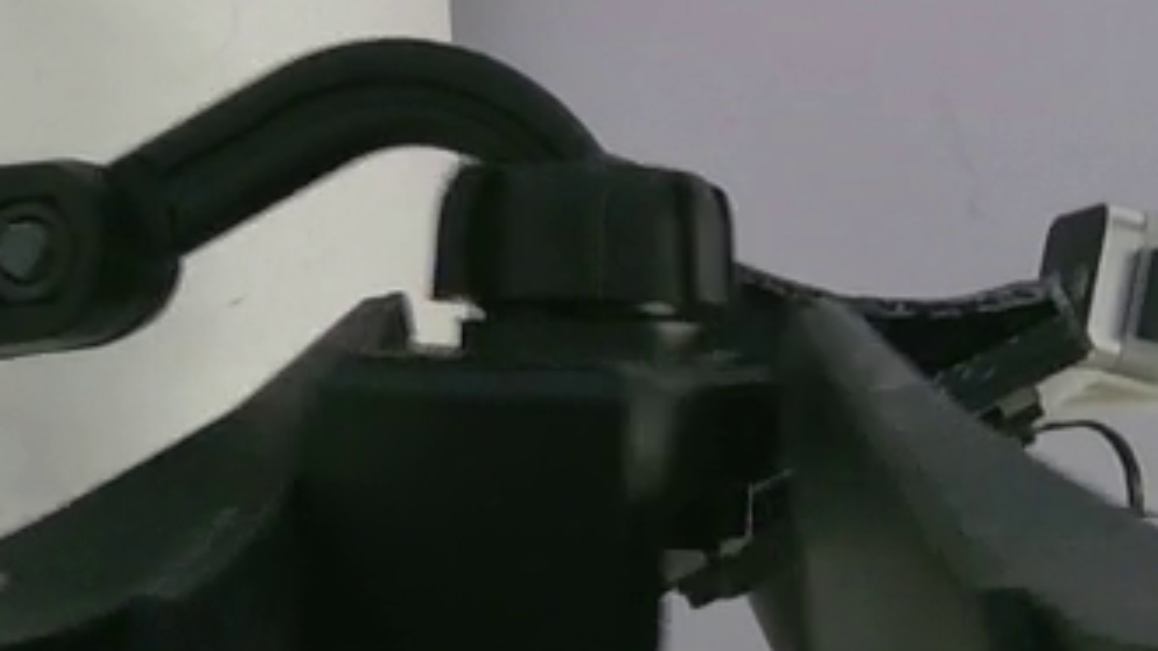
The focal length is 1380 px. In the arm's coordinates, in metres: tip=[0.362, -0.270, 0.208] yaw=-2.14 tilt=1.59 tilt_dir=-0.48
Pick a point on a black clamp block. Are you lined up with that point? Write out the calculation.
Black clamp block: at (481, 530)
Going straight down, the gripper lands: left of the picture
Error right in the picture: about -0.034 m, after correcting for the viewing angle (in raw pixels, the point is right of the landing spot)
Error up in the picture: about -0.044 m
Picture right, in the arm's axes = (cos(yaw), sin(yaw)) = (cos(-2.14), sin(-2.14)) = (-0.539, -0.842)
Picture up, in the arm's axes = (-sin(yaw), cos(yaw)) = (0.842, -0.539)
Move = error right * picture right + error up * picture up = -0.034 * (-0.539, -0.842) + (-0.044) * (0.842, -0.539) = (-0.019, 0.052) m
Goal = tip + move = (0.362, -0.270) + (-0.019, 0.052) = (0.343, -0.218) m
Length of the move = sqrt((-0.019)^2 + 0.052^2) = 0.055 m
Lined up (within 0.02 m)? 0.055 >= 0.02, so no
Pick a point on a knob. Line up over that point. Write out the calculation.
Knob: at (585, 232)
Going straight down, the gripper lands: left of the picture
Error right in the picture: about -0.034 m, after correcting for the viewing angle (in raw pixels, the point is right of the landing spot)
Error up in the picture: about -0.018 m
Picture right, in the arm's axes = (cos(yaw), sin(yaw)) = (cos(-2.14), sin(-2.14)) = (-0.539, -0.842)
Picture up, in the arm's axes = (-sin(yaw), cos(yaw)) = (0.842, -0.539)
Move = error right * picture right + error up * picture up = -0.034 * (-0.539, -0.842) + (-0.018) * (0.842, -0.539) = (0.003, 0.038) m
Goal = tip + move = (0.362, -0.270) + (0.003, 0.038) = (0.365, -0.232) m
Length of the move = sqrt(0.003^2 + 0.038^2) = 0.038 m
Already lined up (within 0.02 m)? 0.038 >= 0.02, so no
